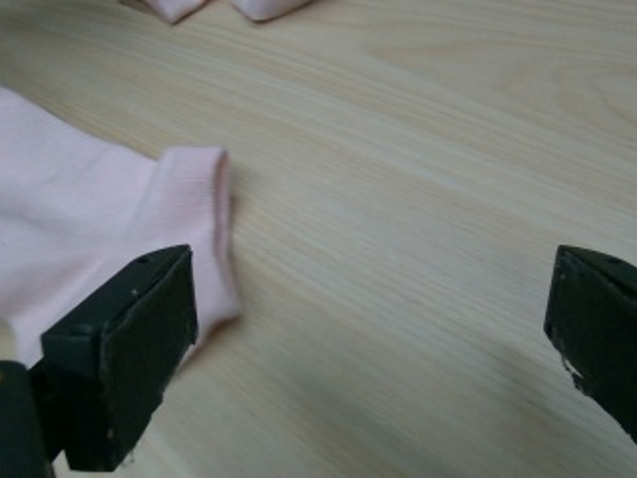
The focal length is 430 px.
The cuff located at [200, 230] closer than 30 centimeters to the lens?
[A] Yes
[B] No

A

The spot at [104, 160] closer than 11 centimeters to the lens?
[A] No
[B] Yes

A

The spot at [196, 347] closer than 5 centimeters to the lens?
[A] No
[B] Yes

A

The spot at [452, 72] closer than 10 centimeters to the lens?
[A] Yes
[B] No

B

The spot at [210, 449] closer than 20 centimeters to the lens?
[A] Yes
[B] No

A

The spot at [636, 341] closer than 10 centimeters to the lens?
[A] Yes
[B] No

A

